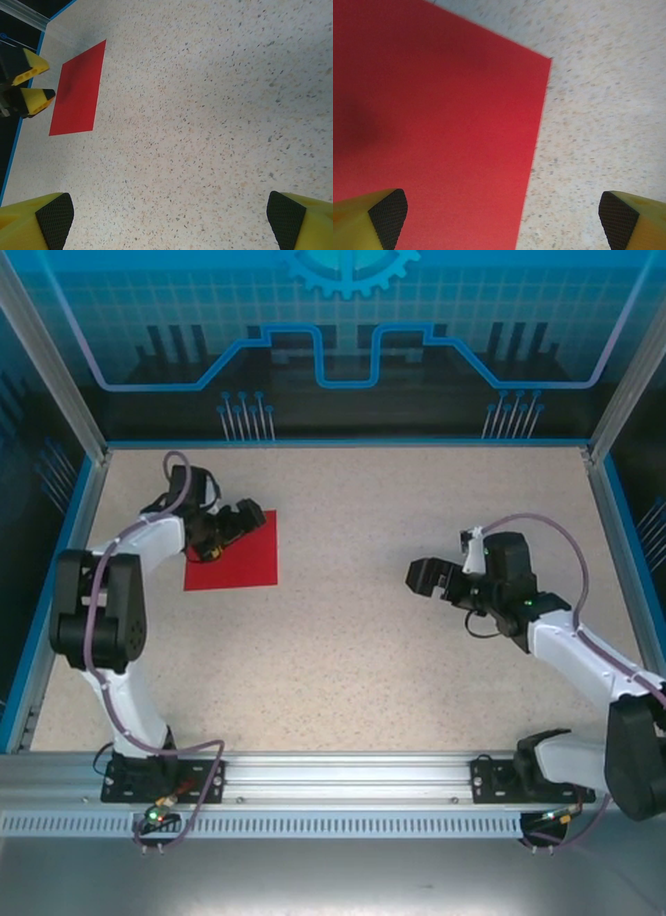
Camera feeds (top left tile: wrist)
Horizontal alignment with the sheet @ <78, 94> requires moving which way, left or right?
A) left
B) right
A) left
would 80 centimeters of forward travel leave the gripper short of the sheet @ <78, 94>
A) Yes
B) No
B) No
